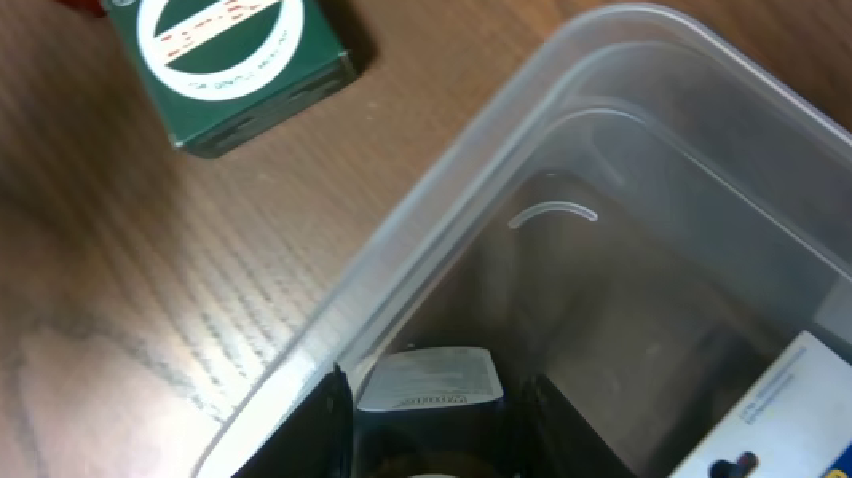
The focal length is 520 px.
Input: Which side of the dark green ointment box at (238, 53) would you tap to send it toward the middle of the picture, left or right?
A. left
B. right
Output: A
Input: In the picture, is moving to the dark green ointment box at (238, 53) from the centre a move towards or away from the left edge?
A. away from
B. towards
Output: B
